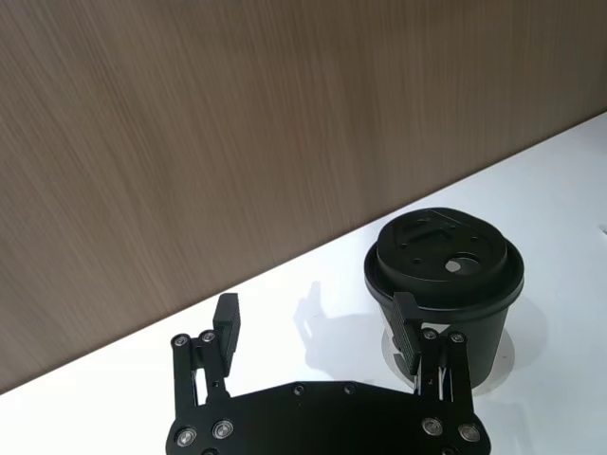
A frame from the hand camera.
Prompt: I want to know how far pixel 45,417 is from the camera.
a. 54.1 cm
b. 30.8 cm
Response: b.

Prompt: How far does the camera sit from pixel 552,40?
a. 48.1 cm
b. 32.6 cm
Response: a.

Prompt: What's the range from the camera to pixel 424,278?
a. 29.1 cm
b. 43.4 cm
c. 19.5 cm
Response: c.

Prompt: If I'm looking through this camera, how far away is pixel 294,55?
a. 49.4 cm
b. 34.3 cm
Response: b.

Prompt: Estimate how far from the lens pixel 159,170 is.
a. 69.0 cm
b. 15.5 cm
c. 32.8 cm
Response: c.

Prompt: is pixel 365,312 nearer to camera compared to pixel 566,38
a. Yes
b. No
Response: a.

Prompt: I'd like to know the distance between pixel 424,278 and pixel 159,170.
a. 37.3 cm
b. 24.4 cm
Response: b.

